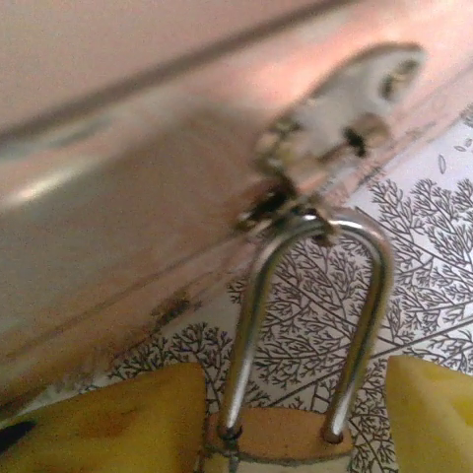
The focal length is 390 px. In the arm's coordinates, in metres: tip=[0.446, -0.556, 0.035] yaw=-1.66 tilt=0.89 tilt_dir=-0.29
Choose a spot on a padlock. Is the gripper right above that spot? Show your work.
Padlock: pixel (275, 438)
Going straight down, the gripper lands at: (286, 379)
Gap right in the image ≈ -0.006 m
Gap up in the image ≈ -0.013 m
Image right, in the arm's axes = (cos(yaw), sin(yaw)) = (cos(-1.66), sin(-1.66)) = (-0.089, -0.996)
Image up, in the arm's axes = (-sin(yaw), cos(yaw)) = (0.996, -0.089)
Move = gap right * image right + gap up * image up = -0.006 * (-0.089, -0.996) + (-0.013) * (0.996, -0.089) = (-0.012, 0.007) m
New position = tip + move = (0.446, -0.556) + (-0.012, 0.007) = (0.434, -0.549) m
Distance to move = sqrt((-0.012)^2 + 0.007^2) = 0.014 m
Lined up (within 0.02 m)? 0.014 < 0.02, so yes
